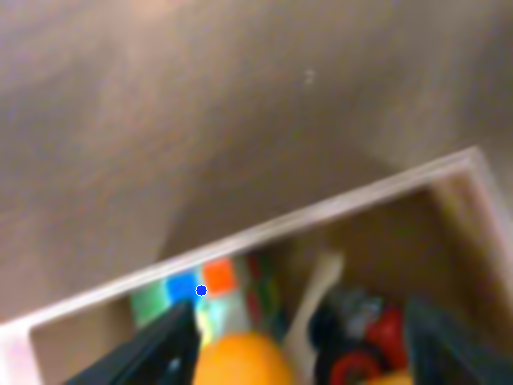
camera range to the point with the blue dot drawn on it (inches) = 6.6
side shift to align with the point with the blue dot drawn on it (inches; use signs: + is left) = 2.0
